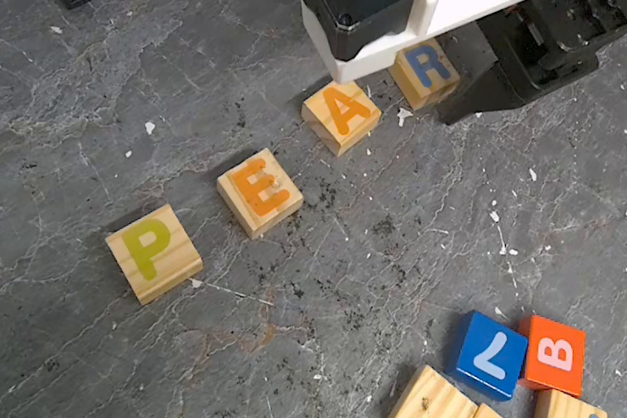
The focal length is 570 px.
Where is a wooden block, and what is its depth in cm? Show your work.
Position in the image: (151, 247)
Edge pixels: (137, 221), (174, 287)
Apparent size = √((174 − 137)² + (287 − 221)²) = 76 px
Actual size ≈ 3.2 cm
Depth = focal length × actual size / apparent size = 570 × 3.2 / 76 = 24.0 cm
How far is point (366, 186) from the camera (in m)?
0.296
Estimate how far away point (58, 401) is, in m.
0.230
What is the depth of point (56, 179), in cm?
26.1
